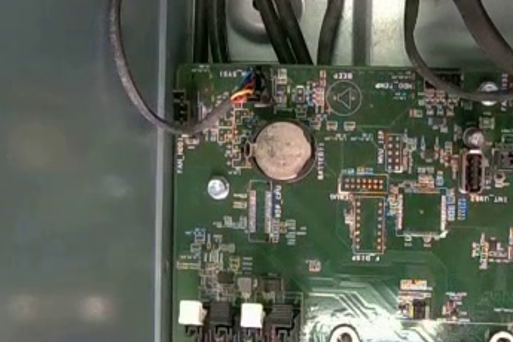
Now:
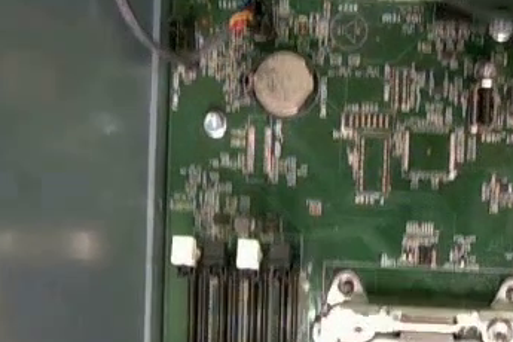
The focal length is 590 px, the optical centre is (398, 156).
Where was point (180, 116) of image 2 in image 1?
[185, 182]
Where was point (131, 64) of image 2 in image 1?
[136, 132]
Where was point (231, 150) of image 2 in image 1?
[233, 213]
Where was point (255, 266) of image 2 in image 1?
[258, 325]
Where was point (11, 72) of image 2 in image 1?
[31, 174]
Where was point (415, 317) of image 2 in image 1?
out of view
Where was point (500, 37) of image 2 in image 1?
[487, 103]
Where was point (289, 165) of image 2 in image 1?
[289, 226]
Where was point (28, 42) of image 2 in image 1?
[46, 143]
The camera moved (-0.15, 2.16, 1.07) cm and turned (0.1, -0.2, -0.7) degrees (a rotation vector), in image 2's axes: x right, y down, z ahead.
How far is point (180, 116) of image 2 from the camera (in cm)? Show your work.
In image 1: (185, 182)
Lens distortion: small
Corrected for the turn = (185, 182) rotated by (-0.1, 0.2, 0.7) degrees = (187, 180)
Parallax in y = 180 - 116 = 64 px
Pixels from centre = 180 - 156 = 24 px
Depth = (focal length · move down - pixels from centre · move ahead) / parallax = (590 · 2.16 - 24 · 1.07) / 64 = (1274.4 - 25.68) / 64 = 1248.72 / 64 = 19.5 cm
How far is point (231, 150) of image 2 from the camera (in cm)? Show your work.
In image 1: (233, 213)
Lens distortion: small
Corrected for the turn = (233, 213) rotated by (-0.1, 0.2, 0.7) degrees = (235, 212)
Parallax in y = 212 - 150 = 62 px
Pixels from centre = 212 - 156 = 56 px
Depth = (focal length · move down - pixels from centre · move ahead) / parallax = (590 · 2.16 - 56 · 1.07) / 62 = (1274.4 - 59.92) / 62 = 1214.48 / 62 = 19.6 cm
